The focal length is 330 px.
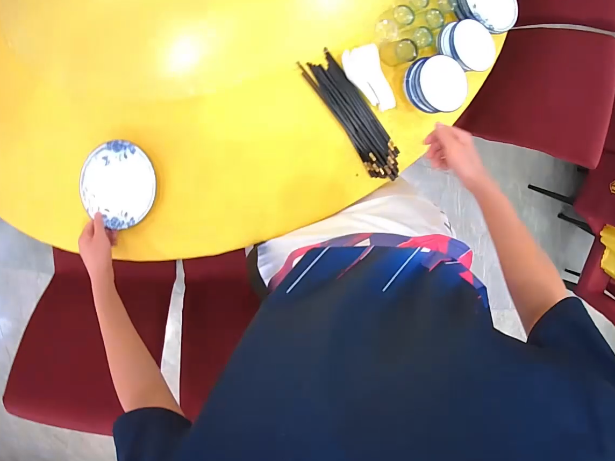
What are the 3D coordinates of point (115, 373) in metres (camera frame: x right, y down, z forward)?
(-0.298, 0.203, 0.399)

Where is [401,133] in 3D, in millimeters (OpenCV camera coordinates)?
(190, -203, 645)

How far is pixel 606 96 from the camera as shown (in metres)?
0.51

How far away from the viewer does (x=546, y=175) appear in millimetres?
1755

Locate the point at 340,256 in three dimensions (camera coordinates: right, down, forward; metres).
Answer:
(0.042, 0.033, 0.417)

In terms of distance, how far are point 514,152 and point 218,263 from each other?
171.3 centimetres

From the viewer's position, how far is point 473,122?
71.1 centimetres

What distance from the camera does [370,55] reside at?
545 millimetres

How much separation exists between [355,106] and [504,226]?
35.8 centimetres

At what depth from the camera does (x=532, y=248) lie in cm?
38.0

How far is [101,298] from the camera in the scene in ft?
1.50

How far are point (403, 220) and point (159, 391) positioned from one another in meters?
0.49

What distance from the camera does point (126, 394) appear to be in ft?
1.25

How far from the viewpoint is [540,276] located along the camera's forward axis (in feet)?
1.17

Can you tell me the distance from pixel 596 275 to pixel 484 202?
2109 mm

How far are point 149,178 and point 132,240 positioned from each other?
0.13 meters

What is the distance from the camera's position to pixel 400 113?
62.8 centimetres
